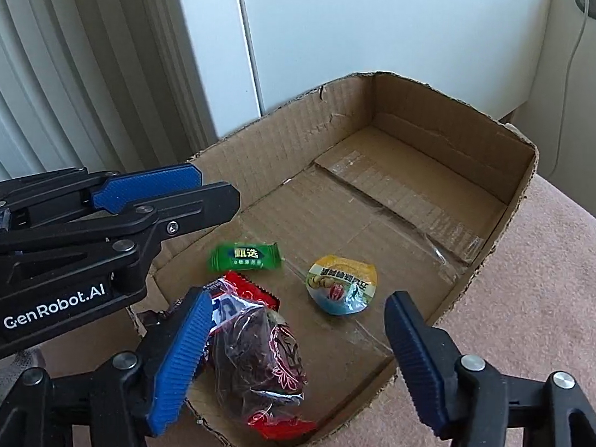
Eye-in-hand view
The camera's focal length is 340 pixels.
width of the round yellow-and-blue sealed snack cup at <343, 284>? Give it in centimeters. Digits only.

4.1

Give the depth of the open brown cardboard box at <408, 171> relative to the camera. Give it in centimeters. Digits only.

26.7

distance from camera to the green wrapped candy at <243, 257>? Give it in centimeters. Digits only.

21.3

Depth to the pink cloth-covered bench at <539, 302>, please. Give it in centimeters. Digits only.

18.1

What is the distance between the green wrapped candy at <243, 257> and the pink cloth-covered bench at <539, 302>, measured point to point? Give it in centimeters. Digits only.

20.7

